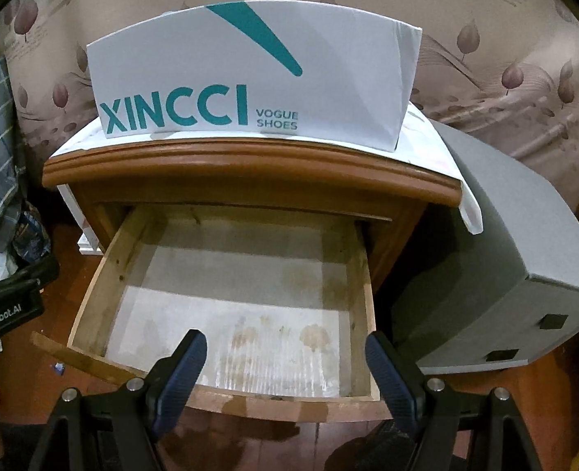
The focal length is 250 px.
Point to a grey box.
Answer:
(507, 267)

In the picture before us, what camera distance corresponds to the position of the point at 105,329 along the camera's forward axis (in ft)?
0.88

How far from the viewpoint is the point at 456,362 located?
357 millimetres

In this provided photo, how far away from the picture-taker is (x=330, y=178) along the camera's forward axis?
19.3 centimetres

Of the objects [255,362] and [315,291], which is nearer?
[255,362]

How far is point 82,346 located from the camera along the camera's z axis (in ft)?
0.70

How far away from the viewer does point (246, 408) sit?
153 millimetres

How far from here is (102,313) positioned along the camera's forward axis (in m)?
0.26

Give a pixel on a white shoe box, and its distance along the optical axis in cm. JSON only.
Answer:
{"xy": [256, 70], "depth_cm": 15.6}

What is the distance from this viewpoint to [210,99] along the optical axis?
0.582ft

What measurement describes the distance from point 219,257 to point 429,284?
13.43 inches

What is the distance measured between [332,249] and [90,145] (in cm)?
37.5

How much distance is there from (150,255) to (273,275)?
21.0 centimetres

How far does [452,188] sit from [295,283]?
245 millimetres

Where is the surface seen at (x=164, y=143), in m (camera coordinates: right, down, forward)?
(-0.106, -0.082, 0.188)

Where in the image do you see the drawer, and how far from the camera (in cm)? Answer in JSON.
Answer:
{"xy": [223, 308], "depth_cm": 32.4}

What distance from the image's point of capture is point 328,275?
1.217 feet

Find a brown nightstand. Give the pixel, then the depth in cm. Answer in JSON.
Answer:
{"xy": [248, 164], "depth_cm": 18.9}

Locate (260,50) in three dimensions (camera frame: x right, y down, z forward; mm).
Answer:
(-20, -133, 144)

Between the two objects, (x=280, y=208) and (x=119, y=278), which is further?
(x=119, y=278)

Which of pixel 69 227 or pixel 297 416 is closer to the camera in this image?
pixel 297 416
